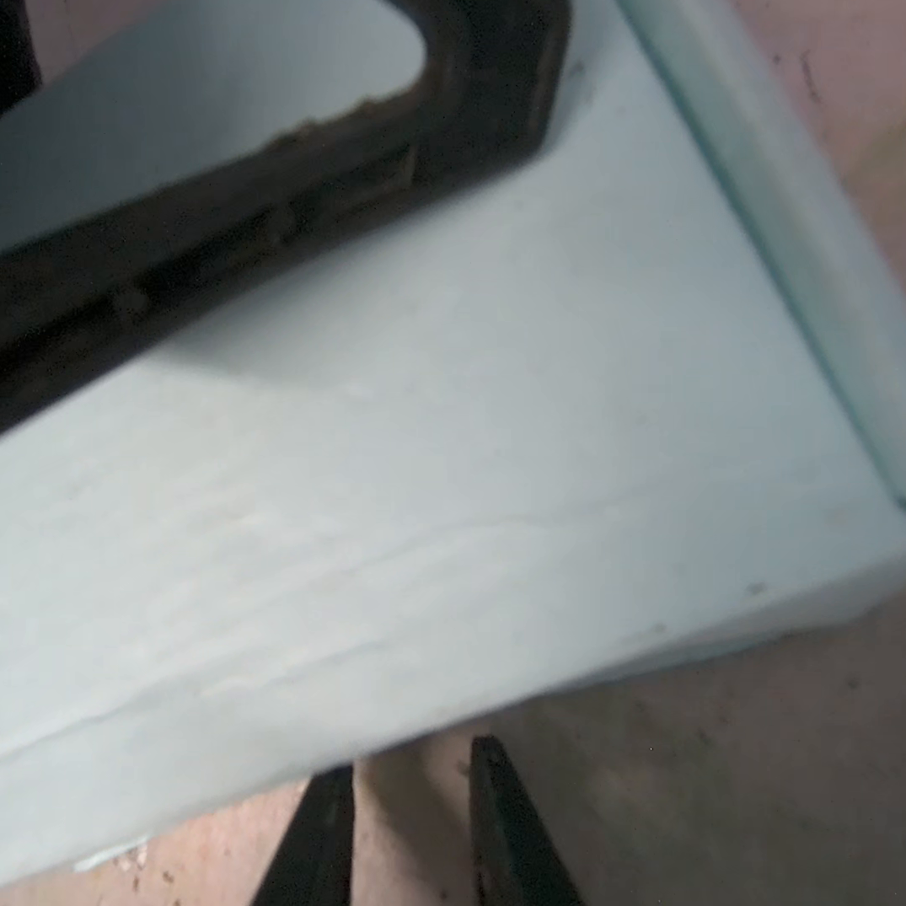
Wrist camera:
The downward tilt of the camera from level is 77 degrees.
